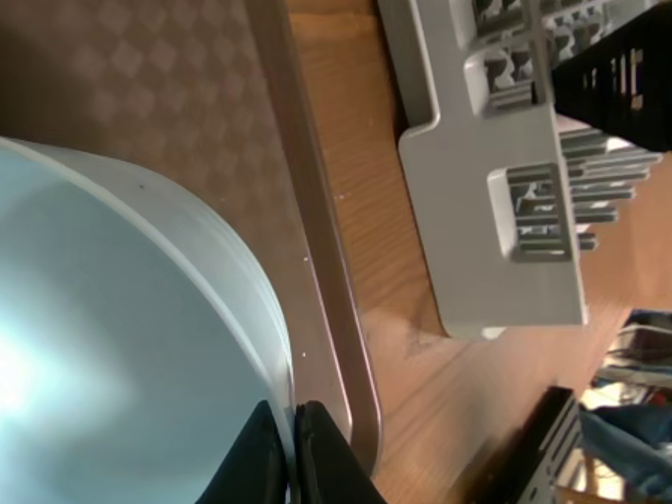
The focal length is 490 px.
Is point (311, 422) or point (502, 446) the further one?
point (502, 446)

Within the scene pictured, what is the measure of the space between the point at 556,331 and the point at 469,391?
0.198 meters

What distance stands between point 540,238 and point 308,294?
0.152 metres

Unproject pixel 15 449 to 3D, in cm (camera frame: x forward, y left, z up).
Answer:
(11.8, 8.4, -5.2)

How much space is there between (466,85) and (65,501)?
0.951 feet

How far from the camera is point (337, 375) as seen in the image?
0.298m

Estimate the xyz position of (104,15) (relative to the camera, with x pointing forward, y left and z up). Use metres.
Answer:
(0.195, 0.097, 0.099)

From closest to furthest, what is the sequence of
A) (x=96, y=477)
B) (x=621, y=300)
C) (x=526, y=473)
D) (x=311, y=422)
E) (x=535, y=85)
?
(x=311, y=422) → (x=96, y=477) → (x=535, y=85) → (x=526, y=473) → (x=621, y=300)

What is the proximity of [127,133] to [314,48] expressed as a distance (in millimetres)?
136

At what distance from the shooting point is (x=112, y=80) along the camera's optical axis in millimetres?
197

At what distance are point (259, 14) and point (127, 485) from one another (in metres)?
0.229

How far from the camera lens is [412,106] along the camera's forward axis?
34.1 cm

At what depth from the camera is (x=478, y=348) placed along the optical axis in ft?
1.416

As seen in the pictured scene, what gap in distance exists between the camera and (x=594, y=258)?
2.163 feet

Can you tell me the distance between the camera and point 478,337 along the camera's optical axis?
1.251 ft

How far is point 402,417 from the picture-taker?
0.349 metres

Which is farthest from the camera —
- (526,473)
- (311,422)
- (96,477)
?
(526,473)

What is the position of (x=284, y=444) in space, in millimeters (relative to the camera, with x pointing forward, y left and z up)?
(75, 8, -30)

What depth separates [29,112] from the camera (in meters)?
0.173

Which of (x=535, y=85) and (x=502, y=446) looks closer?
(x=535, y=85)

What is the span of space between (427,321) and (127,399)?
278 mm

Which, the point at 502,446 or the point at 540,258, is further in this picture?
the point at 502,446

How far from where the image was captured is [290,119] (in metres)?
0.266
